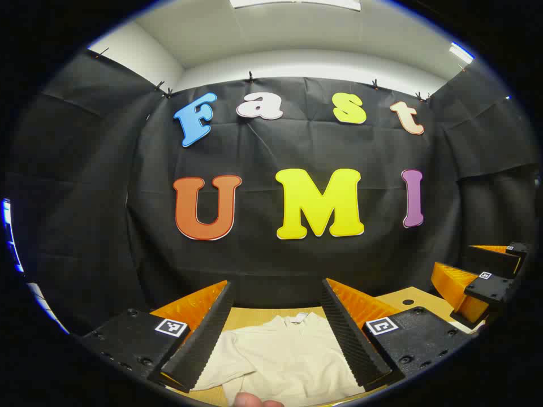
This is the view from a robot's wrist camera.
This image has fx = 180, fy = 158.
the black cloth wall at x=281, y=265 distance from lens - 64.1 centimeters
pixel x=309, y=130 observed depth - 71.1 centimeters
distance camera to the wooden table at x=411, y=298 - 46.8 centimeters
range pixel x=184, y=203 to the black cloth wall at x=281, y=265 - 48.6 centimeters
